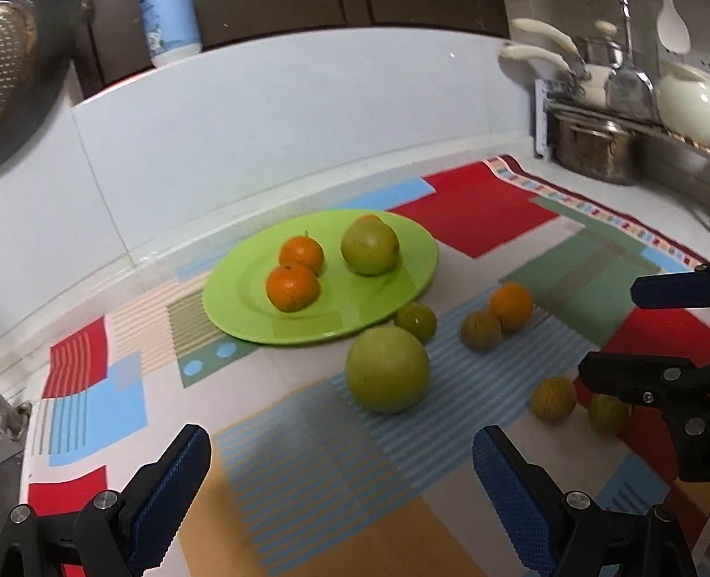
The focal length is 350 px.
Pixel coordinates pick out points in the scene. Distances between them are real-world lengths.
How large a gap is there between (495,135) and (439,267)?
1.299 ft

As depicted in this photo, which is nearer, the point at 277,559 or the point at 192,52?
the point at 277,559

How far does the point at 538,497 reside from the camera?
6.3cm

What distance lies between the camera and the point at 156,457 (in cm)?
18.1

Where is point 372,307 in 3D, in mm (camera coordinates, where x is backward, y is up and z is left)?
(-257, -14, -13)

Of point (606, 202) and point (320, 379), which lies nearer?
point (320, 379)

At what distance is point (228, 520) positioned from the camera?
0.14m

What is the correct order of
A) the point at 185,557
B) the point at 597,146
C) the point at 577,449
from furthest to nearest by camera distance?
the point at 597,146 > the point at 577,449 > the point at 185,557

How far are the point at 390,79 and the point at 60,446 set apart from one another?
549 mm

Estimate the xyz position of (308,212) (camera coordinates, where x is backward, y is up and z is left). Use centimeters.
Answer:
(-42.1, 9.5, 5.7)

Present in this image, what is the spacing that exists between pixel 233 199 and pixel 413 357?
0.30m

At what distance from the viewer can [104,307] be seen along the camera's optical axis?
32.1 cm

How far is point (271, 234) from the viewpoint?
15.27 inches

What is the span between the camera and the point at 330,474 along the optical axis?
165mm

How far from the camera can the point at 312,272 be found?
0.929 ft

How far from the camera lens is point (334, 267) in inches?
12.90

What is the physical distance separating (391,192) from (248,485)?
391mm

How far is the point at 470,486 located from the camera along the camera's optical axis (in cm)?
14.7

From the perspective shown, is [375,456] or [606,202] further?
[606,202]

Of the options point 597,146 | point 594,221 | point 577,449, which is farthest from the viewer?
point 597,146

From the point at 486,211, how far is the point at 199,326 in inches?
13.68

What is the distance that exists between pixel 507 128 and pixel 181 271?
595 mm

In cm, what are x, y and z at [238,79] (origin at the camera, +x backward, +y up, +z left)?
(-31.7, 23.5, 12.3)
